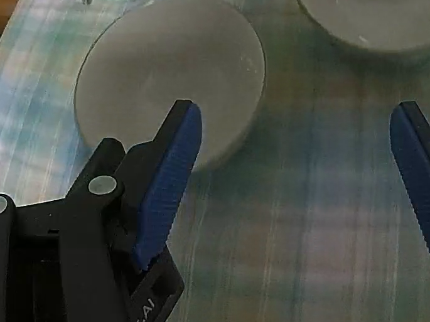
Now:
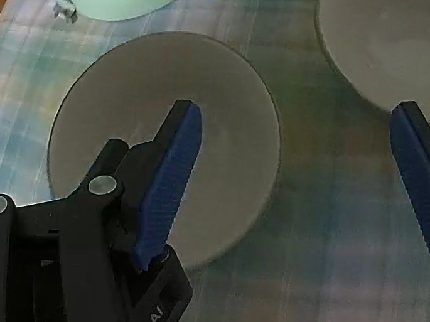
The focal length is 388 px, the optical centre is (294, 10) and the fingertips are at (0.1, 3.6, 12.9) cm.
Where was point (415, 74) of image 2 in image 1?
[380, 28]
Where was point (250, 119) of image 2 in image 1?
[238, 74]
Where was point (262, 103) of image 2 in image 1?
[249, 61]
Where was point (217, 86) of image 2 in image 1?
[213, 50]
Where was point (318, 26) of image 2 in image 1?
out of view
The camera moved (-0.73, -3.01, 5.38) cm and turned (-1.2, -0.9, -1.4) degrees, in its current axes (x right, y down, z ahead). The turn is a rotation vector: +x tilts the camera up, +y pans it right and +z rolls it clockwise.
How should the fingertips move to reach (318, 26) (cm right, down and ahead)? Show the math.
Same point in image 1: out of view, so can't triangulate
Depth: about 19.7 cm
Right of the camera = (x - centre x) * depth / focal length = (318 - 294) * 19.7 / 388 = 1.2 cm
Down from the camera = (y - centre y) * depth / focal length = (26 - 10) * 19.7 / 388 = 0.8 cm
From the fingertips = (right, down, depth) - fingertips = (1.2, 0.8, 19.7) - (0.1, 3.6, 12.9) = (1.1, -2.8, 6.8) cm
If I closed now, would that point be between the fingertips? no
